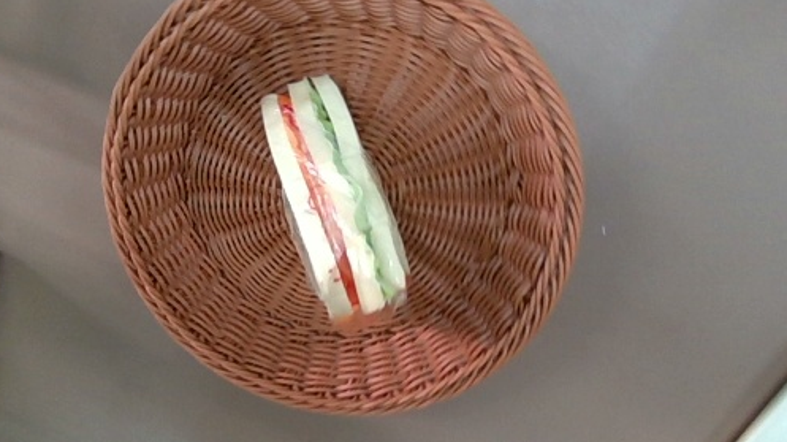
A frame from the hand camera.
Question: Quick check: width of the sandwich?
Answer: I'd estimate 5.1cm.

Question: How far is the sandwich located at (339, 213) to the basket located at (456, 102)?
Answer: 11.6cm

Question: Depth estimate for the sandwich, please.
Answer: Around 33.0cm.

